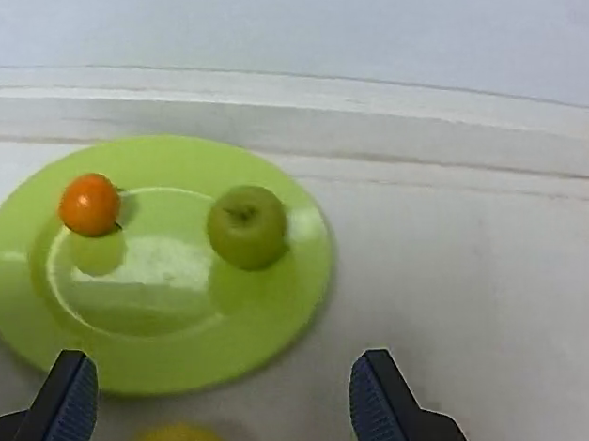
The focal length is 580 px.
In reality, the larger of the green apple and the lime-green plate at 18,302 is the lime-green plate.
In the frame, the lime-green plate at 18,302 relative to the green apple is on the left.
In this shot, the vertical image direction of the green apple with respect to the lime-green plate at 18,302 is up.
